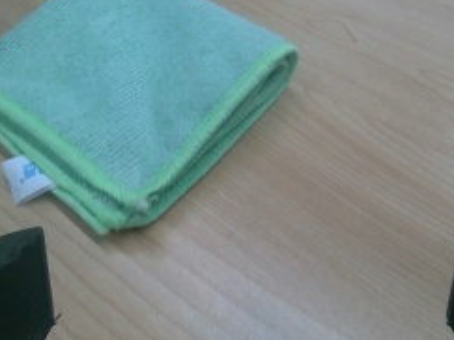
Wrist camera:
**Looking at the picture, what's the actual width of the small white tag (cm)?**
Something like 1.4 centimeters.

